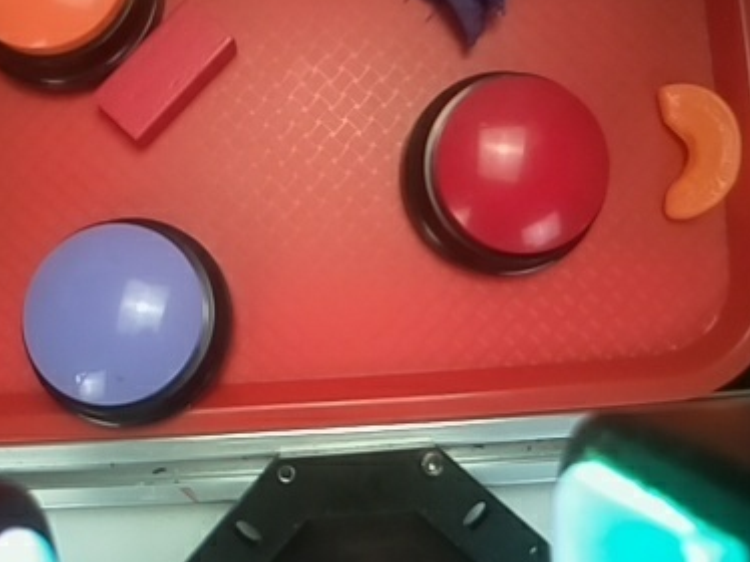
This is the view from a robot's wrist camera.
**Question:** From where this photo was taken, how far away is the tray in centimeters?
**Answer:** 29.3 centimeters

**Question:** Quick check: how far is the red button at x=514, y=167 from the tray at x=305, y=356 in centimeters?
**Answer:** 11.8 centimeters

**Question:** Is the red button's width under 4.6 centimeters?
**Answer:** no

